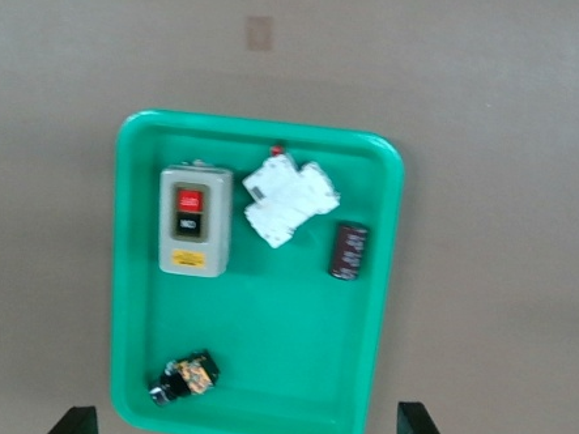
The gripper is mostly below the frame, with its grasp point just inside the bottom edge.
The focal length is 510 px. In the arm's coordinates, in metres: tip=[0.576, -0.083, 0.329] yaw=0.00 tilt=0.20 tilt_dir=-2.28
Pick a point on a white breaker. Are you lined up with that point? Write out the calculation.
White breaker: pixel (285, 198)
Going straight down, the gripper lands at: (314, 213)
Offset right in the image: about -0.026 m
Offset up in the image: about 0.013 m
Image right, in the arm's axes = (cos(yaw), sin(yaw)) = (cos(0.00), sin(0.00)) = (1.000, 0.000)
Image up, in the arm's axes = (-sin(yaw), cos(yaw)) = (0.000, 1.000)
Move = offset right * image right + offset up * image up = -0.026 * (1.000, 0.000) + 0.013 * (0.000, 1.000) = (-0.026, 0.013) m
Goal = tip + move = (0.576, -0.083) + (-0.026, 0.013) = (0.550, -0.070) m
Distance to move = sqrt((-0.026)^2 + 0.013^2) = 0.029 m
Lined up (within 0.02 m)? 0.029 >= 0.02, so no
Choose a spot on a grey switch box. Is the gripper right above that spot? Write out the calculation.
Grey switch box: pixel (194, 222)
Going straight down, the gripper lands at: (314, 213)
Offset right in the image: about -0.105 m
Offset up in the image: about -0.006 m
Image right, in the arm's axes = (cos(yaw), sin(yaw)) = (cos(0.00), sin(0.00)) = (1.000, 0.000)
Image up, in the arm's axes = (-sin(yaw), cos(yaw)) = (0.000, 1.000)
Move = offset right * image right + offset up * image up = -0.105 * (1.000, 0.000) + (-0.006) * (0.000, 1.000) = (-0.105, -0.006) m
Goal = tip + move = (0.576, -0.083) + (-0.105, -0.006) = (0.471, -0.089) m
Distance to move = sqrt((-0.105)^2 + (-0.006)^2) = 0.105 m
Lined up (within 0.02 m)? 0.105 >= 0.02, so no
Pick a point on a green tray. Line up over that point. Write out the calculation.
Green tray: pixel (251, 413)
Going straight down, the gripper lands at: (314, 213)
Offset right in the image: about -0.069 m
Offset up in the image: about -0.226 m
Image right, in the arm's axes = (cos(yaw), sin(yaw)) = (cos(0.00), sin(0.00)) = (1.000, 0.000)
Image up, in the arm's axes = (-sin(yaw), cos(yaw)) = (0.000, 1.000)
Move = offset right * image right + offset up * image up = -0.069 * (1.000, 0.000) + (-0.226) * (0.000, 1.000) = (-0.069, -0.226) m
Goal = tip + move = (0.576, -0.083) + (-0.069, -0.226) = (0.507, -0.309) m
Distance to move = sqrt((-0.069)^2 + (-0.226)^2) = 0.236 m
Lined up before moving (within 0.02 m)? 0.236 >= 0.02, so no
